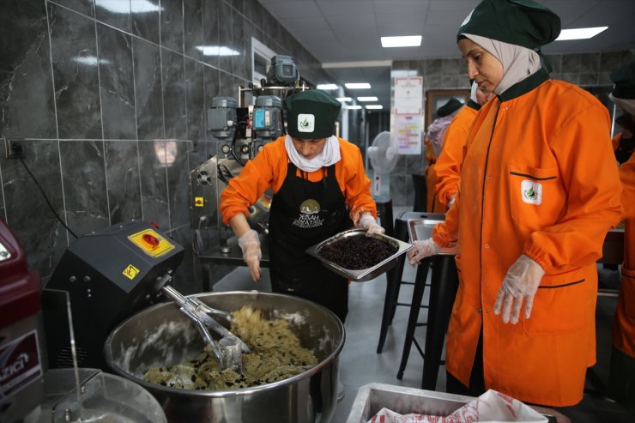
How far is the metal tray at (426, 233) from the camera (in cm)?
220.1
